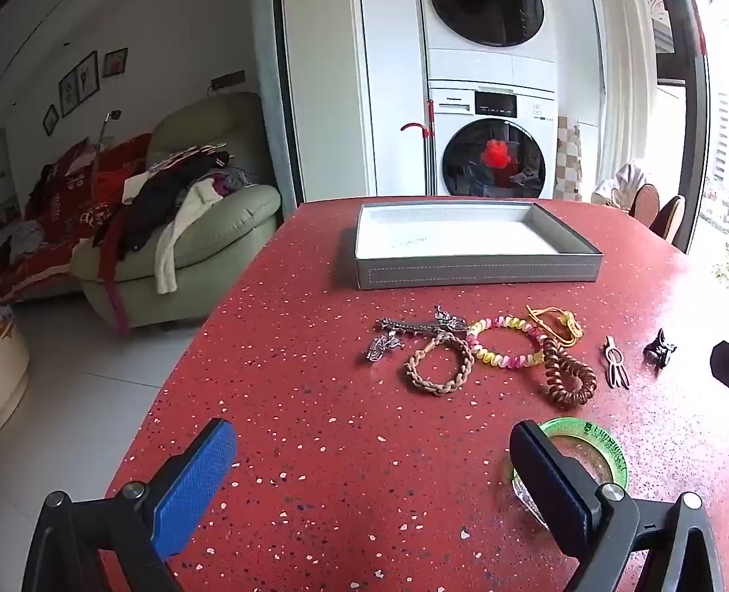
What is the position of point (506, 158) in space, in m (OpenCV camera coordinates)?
(0.633, -0.638, 1.289)

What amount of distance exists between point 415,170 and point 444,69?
50.8 centimetres

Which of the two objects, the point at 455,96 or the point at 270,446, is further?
the point at 455,96

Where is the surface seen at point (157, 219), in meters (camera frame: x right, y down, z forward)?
(-0.745, -0.294, 0.992)

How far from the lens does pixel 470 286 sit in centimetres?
33.1

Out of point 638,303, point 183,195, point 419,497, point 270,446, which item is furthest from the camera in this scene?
point 183,195

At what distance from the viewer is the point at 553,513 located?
0.208 ft

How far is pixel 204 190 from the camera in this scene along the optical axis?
1089mm

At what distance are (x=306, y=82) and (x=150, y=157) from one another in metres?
1.077

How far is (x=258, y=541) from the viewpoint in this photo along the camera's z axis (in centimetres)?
13.1

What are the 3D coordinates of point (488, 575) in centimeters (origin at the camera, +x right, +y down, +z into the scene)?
(5.9, 13.1, 10.4)

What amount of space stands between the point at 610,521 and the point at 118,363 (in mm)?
1590

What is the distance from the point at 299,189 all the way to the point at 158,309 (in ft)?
2.420

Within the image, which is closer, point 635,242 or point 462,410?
point 462,410

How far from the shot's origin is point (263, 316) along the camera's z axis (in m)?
0.323

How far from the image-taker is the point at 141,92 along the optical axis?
1.690 meters

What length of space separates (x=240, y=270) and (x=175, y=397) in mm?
901

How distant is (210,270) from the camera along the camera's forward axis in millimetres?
1053

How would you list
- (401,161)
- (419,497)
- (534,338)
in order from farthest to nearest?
(401,161) → (534,338) → (419,497)

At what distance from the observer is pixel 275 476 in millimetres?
168

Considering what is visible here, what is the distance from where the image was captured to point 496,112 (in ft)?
3.909

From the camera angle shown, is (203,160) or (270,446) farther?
(203,160)

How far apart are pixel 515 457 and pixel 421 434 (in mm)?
98
